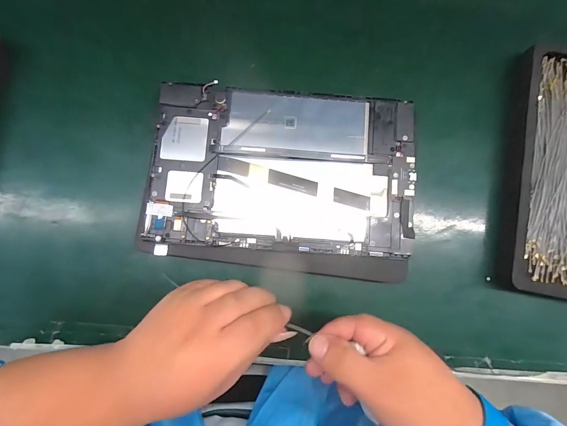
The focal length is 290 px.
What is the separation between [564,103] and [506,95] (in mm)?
54

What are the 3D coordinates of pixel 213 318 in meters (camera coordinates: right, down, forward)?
(-0.044, 0.066, 0.183)

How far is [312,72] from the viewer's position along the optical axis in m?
0.314

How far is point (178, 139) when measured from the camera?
0.270m

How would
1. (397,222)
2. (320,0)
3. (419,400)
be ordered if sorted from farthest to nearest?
(320,0) → (397,222) → (419,400)

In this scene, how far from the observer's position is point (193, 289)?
20.1cm

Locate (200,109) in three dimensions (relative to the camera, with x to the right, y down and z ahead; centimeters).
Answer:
(-7.8, -9.8, 27.4)

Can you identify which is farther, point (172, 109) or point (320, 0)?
point (320, 0)

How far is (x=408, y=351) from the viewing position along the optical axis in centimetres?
18.9

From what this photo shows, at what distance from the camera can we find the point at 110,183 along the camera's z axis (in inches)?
11.19

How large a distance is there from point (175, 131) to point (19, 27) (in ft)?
0.600

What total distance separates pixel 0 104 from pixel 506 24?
518 mm

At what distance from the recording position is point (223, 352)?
175mm

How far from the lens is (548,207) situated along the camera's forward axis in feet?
0.905

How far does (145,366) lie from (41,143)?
0.241m

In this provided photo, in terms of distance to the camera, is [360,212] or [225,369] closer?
[225,369]

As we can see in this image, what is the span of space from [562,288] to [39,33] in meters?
0.547

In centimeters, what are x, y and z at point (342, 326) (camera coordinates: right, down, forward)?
(4.2, 8.1, 20.8)

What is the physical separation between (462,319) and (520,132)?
0.619 ft

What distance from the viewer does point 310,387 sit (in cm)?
27.4

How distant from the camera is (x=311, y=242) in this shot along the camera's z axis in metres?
0.262

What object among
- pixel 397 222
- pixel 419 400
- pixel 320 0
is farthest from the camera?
pixel 320 0

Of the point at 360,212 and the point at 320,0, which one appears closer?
the point at 360,212
